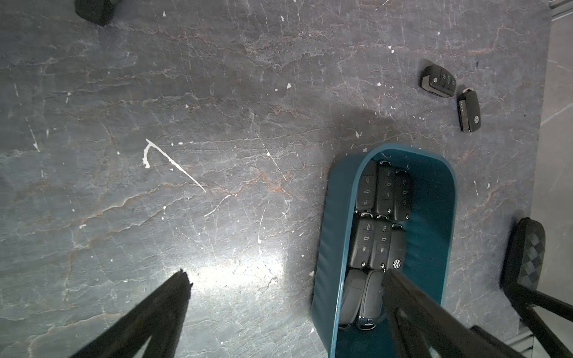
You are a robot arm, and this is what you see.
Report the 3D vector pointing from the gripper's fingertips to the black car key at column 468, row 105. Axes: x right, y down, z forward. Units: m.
(0.304, -0.154, 0.238)
